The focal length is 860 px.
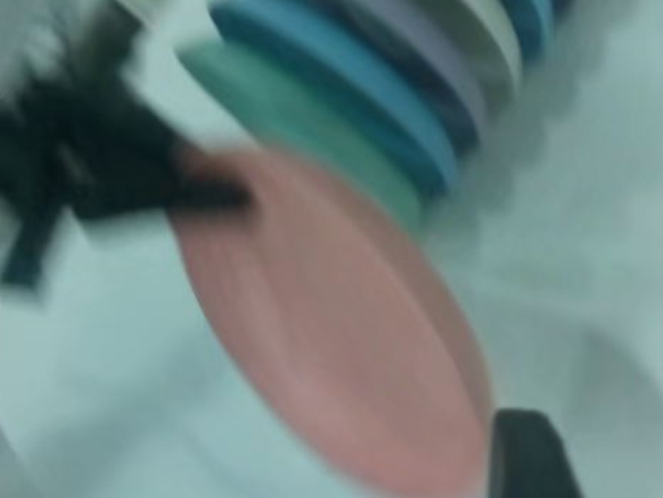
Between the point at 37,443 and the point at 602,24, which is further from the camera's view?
the point at 37,443

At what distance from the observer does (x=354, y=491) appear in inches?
21.59

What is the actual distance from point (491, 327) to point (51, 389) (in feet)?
1.465

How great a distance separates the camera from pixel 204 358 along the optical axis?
2.254ft

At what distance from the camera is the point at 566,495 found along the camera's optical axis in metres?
0.099

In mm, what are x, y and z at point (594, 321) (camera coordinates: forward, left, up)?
(497, -151, -42)

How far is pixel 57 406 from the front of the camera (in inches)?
30.57

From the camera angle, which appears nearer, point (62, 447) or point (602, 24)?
point (602, 24)

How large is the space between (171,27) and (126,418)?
0.425m

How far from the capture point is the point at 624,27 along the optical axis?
573 mm

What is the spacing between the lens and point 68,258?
87.1 cm

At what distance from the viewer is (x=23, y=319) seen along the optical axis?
0.873m

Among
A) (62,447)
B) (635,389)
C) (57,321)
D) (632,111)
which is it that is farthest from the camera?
(57,321)

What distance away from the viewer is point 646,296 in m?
0.485

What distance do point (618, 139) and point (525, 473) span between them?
1.551 feet

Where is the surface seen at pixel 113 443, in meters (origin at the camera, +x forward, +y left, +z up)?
(0.711, 0.179, -0.160)

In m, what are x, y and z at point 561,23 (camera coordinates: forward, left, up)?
(0.607, -0.161, 0.158)

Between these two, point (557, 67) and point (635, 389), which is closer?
point (635, 389)

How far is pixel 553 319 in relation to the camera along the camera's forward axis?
1.685ft

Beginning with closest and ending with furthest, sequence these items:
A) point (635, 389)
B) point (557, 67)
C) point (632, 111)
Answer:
point (635, 389)
point (632, 111)
point (557, 67)

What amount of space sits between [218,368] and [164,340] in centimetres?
7.7

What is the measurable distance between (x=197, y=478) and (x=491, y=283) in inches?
10.43

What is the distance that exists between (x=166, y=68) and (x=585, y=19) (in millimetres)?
454
